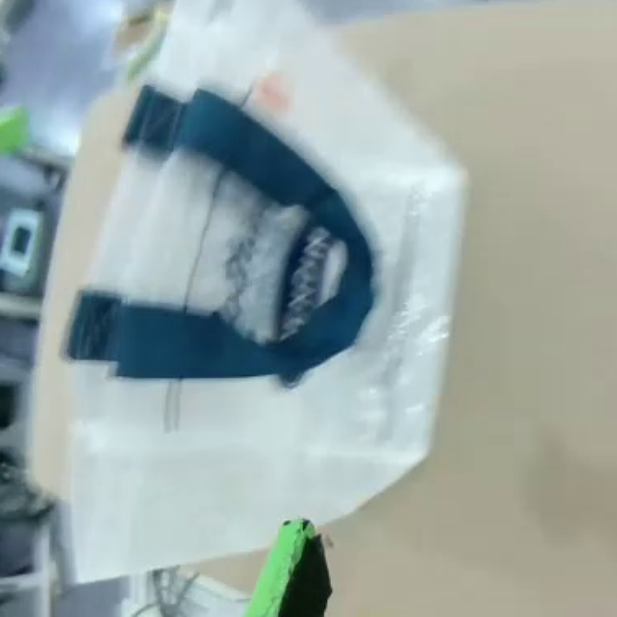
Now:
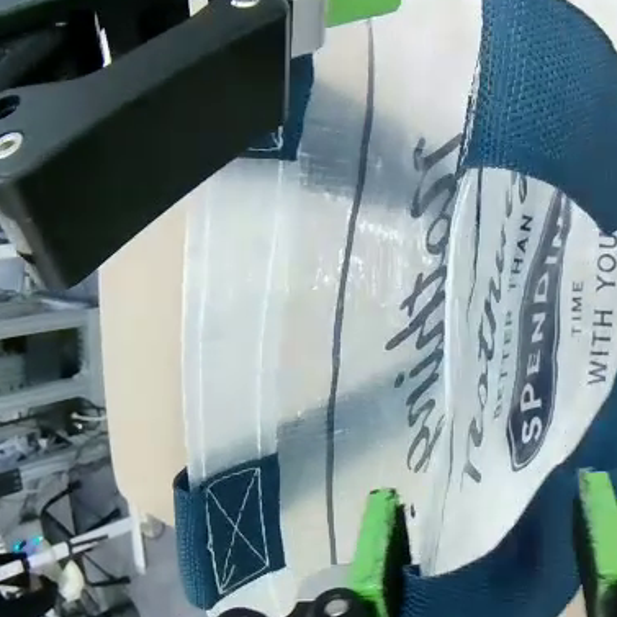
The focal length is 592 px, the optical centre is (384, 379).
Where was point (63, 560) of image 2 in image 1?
out of view
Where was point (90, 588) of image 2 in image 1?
out of view
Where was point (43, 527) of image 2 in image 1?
out of view
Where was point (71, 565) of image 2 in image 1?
out of view
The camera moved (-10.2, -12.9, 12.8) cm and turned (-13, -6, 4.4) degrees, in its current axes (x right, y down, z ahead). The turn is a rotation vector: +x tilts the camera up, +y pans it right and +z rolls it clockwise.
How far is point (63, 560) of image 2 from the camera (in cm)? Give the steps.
Same point in image 1: out of view, so can't triangulate
Depth by eye ≈ 163.9 cm
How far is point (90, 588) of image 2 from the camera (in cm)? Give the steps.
Same point in image 1: out of view, so can't triangulate
Depth by eye ≈ 193.7 cm
